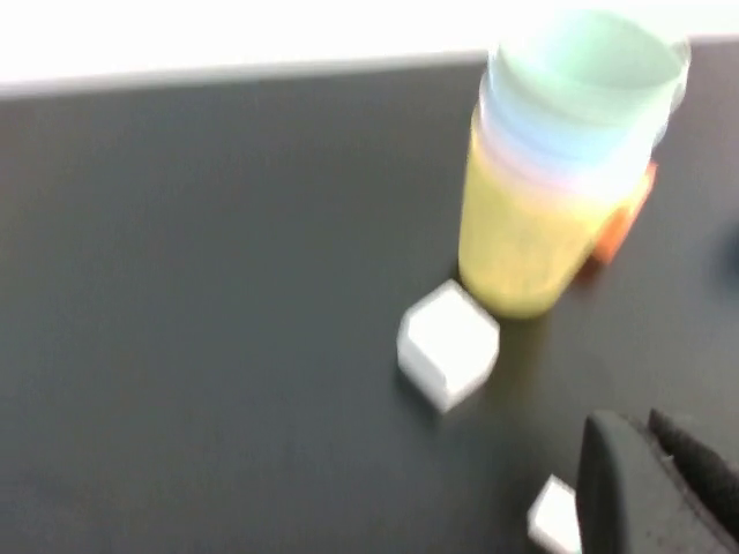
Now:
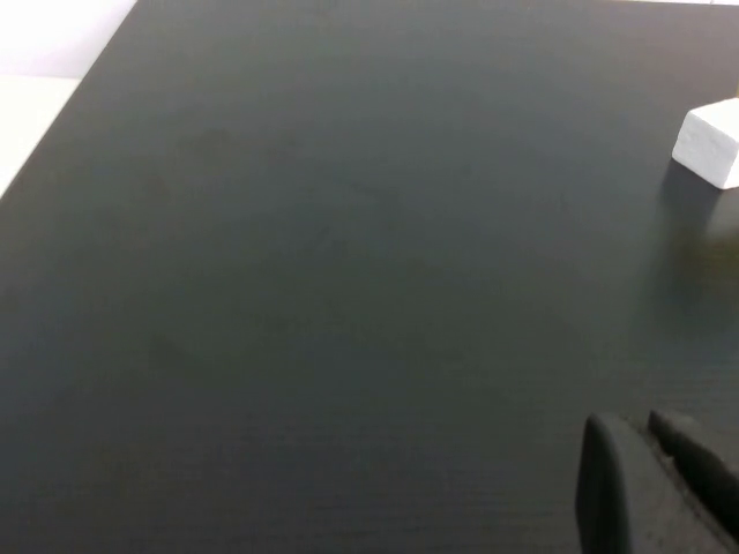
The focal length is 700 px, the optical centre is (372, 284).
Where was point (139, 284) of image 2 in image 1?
out of view
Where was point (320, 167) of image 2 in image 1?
[19, 467]
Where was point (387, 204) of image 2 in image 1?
[98, 518]
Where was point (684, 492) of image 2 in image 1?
on the gripper
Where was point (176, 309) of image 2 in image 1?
out of view
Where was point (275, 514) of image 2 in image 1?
out of view
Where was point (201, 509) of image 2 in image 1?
out of view
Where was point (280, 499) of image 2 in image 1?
out of view
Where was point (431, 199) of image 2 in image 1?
[148, 497]
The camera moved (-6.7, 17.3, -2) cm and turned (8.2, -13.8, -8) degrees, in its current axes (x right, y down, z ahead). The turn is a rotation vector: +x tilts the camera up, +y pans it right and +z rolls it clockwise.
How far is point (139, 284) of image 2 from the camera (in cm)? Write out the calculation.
Same point in image 1: out of view, so can't triangulate
Estimated depth ≈ 29.1 cm
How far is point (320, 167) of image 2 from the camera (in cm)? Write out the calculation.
Same point in image 1: (19, 467)
Lens distortion: small
Without the rotation = (19, 467) rotated by (-8.2, 13.8, 8) degrees = (174, 519)
Disparity in y = 519 - 167 = 352 px
Pixels from centre = 519 - 284 = 235 px
Depth = (focal length · move down - pixels from centre · move ahead) / disparity = (700 · 17.3 - 235 · (-2)) / 352 = (12110 - (-470)) / 352 = 12580 / 352 = 35.7 cm
